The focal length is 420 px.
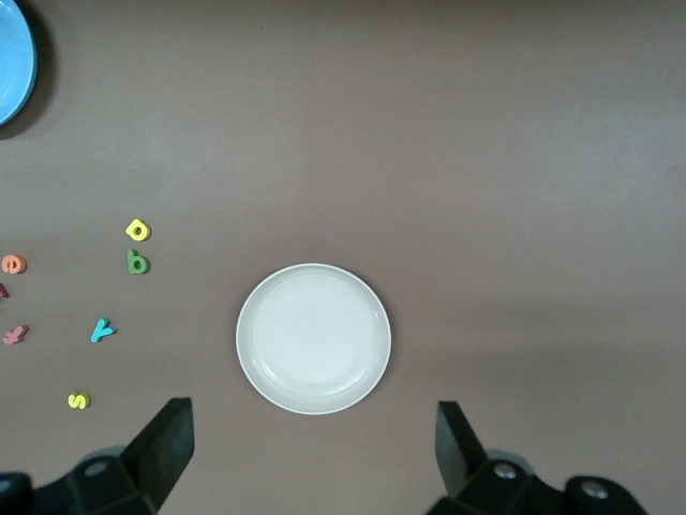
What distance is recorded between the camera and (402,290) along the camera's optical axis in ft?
1.777

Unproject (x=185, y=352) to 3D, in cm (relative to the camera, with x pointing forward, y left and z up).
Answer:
(56.3, 21.8, -12.7)

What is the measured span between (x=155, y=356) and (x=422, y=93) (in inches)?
19.48

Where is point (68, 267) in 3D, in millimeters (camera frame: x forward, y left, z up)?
(558, 377, -12)

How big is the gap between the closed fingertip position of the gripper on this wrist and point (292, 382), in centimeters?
40.7

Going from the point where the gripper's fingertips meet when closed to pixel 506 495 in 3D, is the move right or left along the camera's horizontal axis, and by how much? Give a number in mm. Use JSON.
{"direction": "right", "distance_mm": 48}

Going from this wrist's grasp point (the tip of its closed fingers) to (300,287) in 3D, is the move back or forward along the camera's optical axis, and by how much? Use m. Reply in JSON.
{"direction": "forward", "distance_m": 0.377}

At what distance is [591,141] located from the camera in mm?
513

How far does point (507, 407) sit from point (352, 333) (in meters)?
0.231

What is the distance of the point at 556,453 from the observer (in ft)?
1.823

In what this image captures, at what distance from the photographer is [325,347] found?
0.549 m

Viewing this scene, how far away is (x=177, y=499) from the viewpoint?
58.7cm

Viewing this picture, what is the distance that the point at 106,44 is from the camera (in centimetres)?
52.5

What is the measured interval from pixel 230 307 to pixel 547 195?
434mm

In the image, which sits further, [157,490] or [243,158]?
[243,158]

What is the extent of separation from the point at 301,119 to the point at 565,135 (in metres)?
0.331

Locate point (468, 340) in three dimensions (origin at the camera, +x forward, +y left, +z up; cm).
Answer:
(54.5, -16.2, -10.7)

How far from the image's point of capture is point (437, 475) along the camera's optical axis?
1.857 feet

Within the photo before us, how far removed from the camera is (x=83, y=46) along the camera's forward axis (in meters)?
0.526

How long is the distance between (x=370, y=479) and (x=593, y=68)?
60.6 centimetres

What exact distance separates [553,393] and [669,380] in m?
0.150

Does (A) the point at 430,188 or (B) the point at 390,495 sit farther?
(B) the point at 390,495

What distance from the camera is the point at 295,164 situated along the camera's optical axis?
531 mm

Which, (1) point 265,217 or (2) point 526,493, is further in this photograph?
(1) point 265,217

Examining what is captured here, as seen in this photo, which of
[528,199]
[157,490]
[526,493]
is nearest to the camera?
[526,493]

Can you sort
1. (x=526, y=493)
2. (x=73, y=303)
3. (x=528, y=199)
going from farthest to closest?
(x=73, y=303) → (x=528, y=199) → (x=526, y=493)

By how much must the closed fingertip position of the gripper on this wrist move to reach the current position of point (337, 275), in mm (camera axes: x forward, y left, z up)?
(363, 0, 39)
